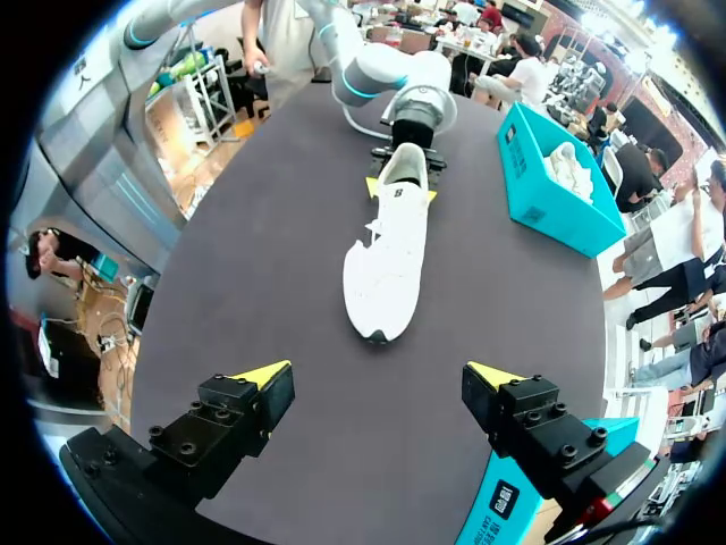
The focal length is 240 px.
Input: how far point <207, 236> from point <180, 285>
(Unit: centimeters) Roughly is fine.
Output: 10
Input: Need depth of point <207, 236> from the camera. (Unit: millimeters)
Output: 354
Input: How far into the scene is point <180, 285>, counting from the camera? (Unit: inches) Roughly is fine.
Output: 12
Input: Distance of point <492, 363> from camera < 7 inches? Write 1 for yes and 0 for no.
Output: 0
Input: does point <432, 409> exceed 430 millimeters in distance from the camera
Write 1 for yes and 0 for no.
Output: 0
